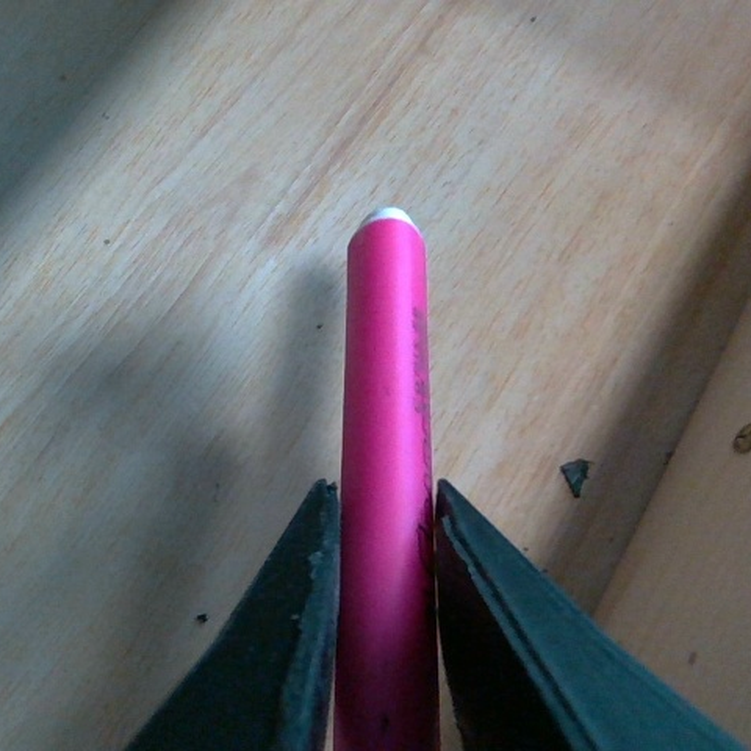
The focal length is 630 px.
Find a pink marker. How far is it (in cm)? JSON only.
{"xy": [385, 657], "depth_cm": 8.3}
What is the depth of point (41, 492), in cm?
16.5
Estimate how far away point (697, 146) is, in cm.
19.2
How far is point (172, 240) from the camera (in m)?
0.183
